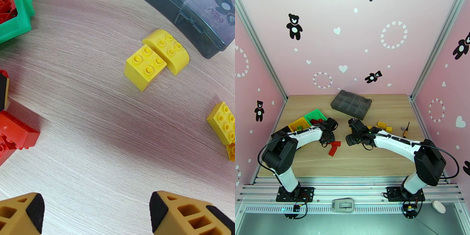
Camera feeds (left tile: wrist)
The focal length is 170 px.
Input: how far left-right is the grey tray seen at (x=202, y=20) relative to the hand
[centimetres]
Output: Probably 12.7 centimetres to the right.
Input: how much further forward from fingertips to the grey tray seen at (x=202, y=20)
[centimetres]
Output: Close to 11.4 centimetres.
